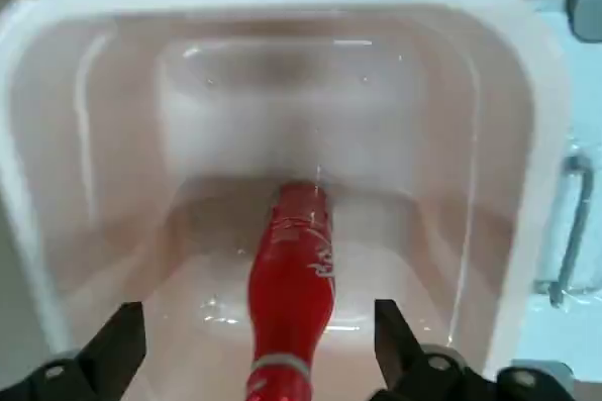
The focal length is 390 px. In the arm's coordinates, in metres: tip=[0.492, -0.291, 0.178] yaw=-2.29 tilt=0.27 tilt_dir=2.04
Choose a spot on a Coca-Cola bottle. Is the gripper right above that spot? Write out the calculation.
Coca-Cola bottle: pixel (291, 271)
Spot straight below the gripper: (294, 163)
Offset right in the picture ≈ 0.006 m
Offset up in the picture ≈ -0.025 m
Picture right, in the arm's axes = (cos(yaw), sin(yaw)) = (cos(-2.29), sin(-2.29)) = (-0.659, -0.752)
Picture up, in the arm's axes = (-sin(yaw), cos(yaw)) = (0.752, -0.659)
Move = offset right · picture right + offset up · picture up = 0.006 · (-0.659, -0.752) + (-0.025) · (0.752, -0.659) = (-0.023, 0.012) m
New position = tip + move = (0.492, -0.291) + (-0.023, 0.012) = (0.469, -0.279) m
Length of the move = √((-0.023)² + 0.012²) = 0.026 m
Lined up (within 0.02 m)? 0.026 ≥ 0.02, so no
